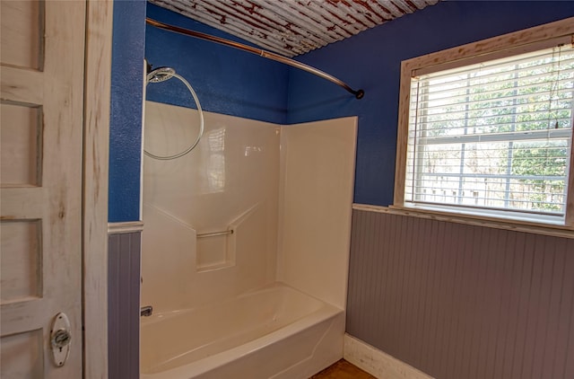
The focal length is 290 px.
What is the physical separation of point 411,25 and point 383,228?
4.32ft

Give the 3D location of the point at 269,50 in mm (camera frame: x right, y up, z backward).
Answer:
(-151, 1199, -2488)

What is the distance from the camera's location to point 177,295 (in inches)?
82.7

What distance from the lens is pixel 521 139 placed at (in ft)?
4.78

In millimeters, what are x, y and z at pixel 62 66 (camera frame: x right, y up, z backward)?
(-670, 368, -858)

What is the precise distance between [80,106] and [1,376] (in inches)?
32.4

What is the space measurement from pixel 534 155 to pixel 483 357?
3.57 feet

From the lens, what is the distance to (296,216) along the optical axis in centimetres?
257

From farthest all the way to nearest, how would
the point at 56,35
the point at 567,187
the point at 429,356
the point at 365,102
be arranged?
the point at 365,102, the point at 429,356, the point at 567,187, the point at 56,35

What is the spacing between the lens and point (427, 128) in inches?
70.9

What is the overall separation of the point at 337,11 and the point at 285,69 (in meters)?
0.86

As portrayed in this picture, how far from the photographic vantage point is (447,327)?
1.67 m

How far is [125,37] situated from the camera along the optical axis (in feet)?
3.29

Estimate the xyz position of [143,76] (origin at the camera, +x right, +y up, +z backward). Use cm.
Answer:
(-54, 43, -109)

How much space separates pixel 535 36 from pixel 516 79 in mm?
194

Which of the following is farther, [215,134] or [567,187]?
[215,134]

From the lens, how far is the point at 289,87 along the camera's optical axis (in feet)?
8.73

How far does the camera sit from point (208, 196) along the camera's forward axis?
88.4 inches

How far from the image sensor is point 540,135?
4.60 ft

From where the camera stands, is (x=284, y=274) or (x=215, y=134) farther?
(x=284, y=274)

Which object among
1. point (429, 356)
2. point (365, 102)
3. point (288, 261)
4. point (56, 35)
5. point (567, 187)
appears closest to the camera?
point (56, 35)

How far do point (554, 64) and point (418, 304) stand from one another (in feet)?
4.74

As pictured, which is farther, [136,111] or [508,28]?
[508,28]
